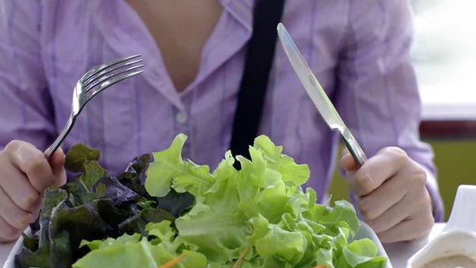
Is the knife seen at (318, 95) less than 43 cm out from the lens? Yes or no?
no

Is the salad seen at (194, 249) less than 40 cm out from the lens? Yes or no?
no

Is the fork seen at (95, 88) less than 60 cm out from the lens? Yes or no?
no

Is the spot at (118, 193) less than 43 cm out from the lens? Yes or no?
no

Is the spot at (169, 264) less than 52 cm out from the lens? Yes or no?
no

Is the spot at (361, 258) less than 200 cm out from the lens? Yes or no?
yes

